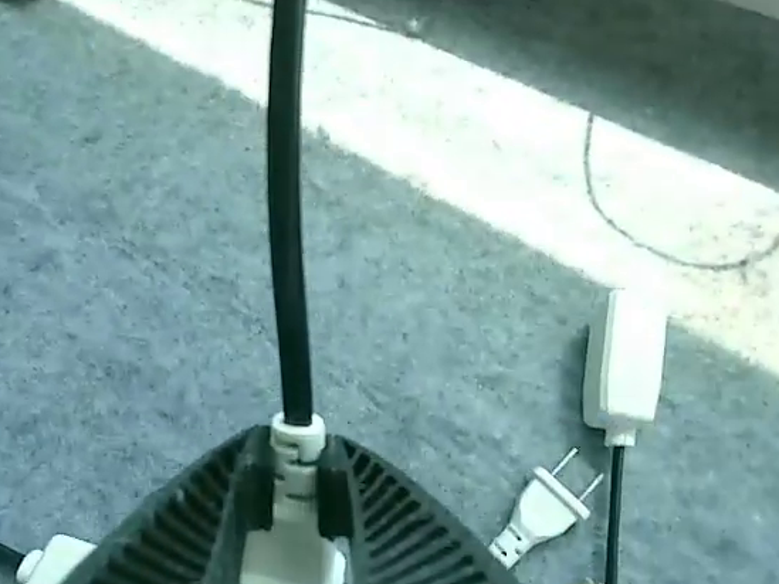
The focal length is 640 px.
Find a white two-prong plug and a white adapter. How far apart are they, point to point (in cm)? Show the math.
White two-prong plug: at (287, 560), depth ≈ 12.7 cm
White adapter: at (623, 357), depth ≈ 22.9 cm
Offset across the image ≈ 11.7 cm
Depth offset = 22.9 - 12.7 = 10.2 cm
Total distance = √(offset across the image² + depth offset²) = √(11.7² + 10.2²) = 15.5 cm
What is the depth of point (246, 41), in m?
0.335
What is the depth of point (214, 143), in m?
0.306
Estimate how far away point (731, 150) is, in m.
0.307
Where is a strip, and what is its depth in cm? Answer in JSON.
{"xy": [43, 569], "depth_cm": 20.6}
